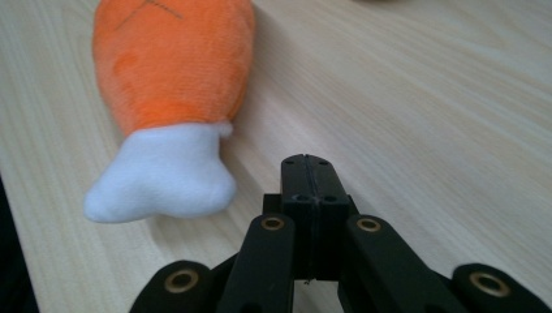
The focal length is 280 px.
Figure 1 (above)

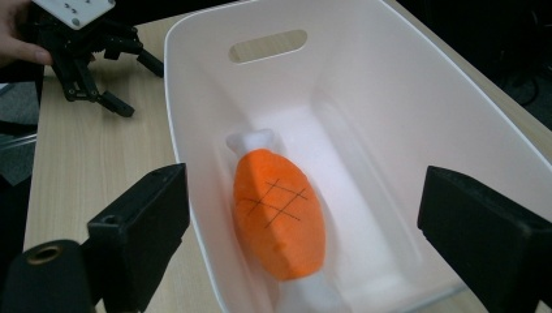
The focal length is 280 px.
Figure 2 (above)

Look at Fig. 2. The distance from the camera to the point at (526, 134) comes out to 35 cm.
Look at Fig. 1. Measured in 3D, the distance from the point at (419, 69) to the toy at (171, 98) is 12 cm.
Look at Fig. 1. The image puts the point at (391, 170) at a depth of 12 cm.
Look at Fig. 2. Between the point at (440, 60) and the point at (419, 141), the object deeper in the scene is the point at (419, 141).
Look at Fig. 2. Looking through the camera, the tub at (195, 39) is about 26 cm away.
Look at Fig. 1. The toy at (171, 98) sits 11 cm from the camera.
